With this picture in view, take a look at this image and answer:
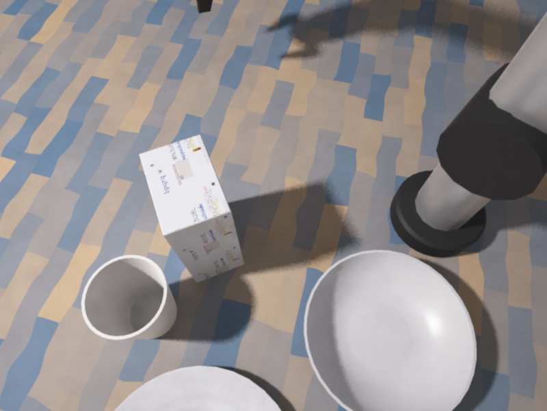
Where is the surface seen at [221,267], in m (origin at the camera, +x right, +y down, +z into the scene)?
(-0.065, 0.077, 0.465)

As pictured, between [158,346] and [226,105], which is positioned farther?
[226,105]

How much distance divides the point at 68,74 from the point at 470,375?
73.6 centimetres

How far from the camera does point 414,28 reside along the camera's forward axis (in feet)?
2.267

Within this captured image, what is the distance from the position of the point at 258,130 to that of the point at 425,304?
34.3cm

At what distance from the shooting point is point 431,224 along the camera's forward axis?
18.47 inches

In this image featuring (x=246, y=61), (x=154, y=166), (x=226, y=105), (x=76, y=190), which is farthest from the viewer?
(x=246, y=61)

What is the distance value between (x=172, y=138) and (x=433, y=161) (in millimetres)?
400

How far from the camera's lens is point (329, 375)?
1.331 feet

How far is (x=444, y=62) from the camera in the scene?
0.651 m

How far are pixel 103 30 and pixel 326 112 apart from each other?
44.8 cm

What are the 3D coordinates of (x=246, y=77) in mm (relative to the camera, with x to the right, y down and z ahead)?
(-46, -218, 638)

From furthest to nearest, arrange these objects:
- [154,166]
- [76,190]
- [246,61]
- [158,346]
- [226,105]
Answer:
[246,61] > [226,105] > [76,190] > [158,346] > [154,166]

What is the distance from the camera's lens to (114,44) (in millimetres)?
677

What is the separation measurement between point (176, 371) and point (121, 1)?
0.692 m

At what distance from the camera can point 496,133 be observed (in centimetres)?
30.0

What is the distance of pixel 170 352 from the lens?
44.1 centimetres

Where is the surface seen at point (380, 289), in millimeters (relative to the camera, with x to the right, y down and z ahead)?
(134, 105, 466)

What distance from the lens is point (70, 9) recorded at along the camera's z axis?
2.370ft

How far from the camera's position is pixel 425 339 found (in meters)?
0.440

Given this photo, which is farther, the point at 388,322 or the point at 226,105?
the point at 226,105

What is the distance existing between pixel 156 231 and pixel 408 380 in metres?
0.362
